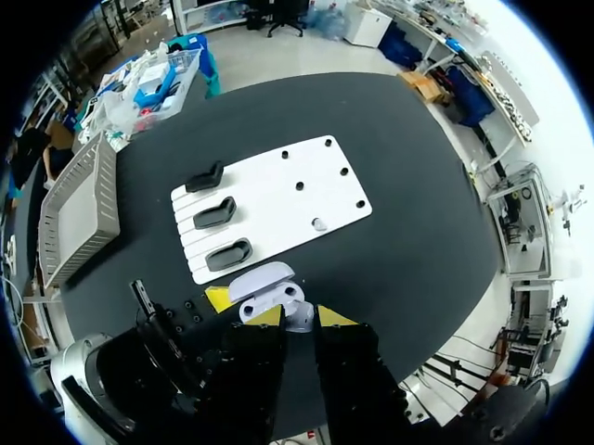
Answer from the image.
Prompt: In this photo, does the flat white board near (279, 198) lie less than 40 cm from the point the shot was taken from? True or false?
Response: True.

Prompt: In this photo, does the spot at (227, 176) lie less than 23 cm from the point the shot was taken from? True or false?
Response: False.

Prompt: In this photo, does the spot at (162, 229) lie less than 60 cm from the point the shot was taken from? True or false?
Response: True.

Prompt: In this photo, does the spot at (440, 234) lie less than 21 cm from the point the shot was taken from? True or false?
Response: False.

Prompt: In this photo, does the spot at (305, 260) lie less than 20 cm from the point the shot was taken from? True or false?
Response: False.

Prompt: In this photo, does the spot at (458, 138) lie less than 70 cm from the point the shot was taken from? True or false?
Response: False.

